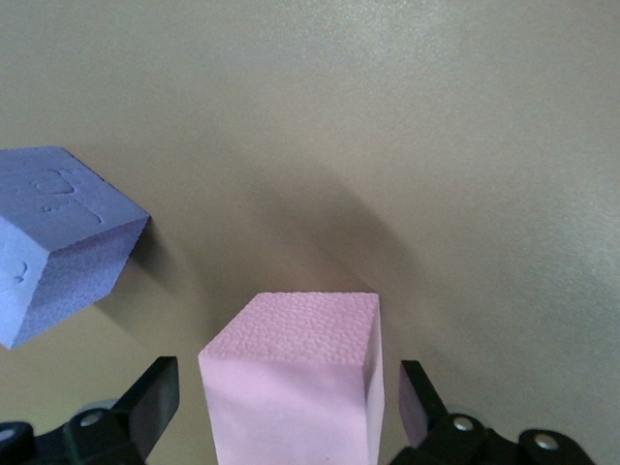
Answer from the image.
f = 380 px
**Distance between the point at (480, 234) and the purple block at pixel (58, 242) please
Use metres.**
0.16

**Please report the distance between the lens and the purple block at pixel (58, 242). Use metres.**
0.14

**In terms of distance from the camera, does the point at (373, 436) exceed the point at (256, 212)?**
No

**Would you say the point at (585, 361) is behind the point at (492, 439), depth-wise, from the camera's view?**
Yes

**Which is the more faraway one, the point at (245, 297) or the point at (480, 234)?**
point at (245, 297)

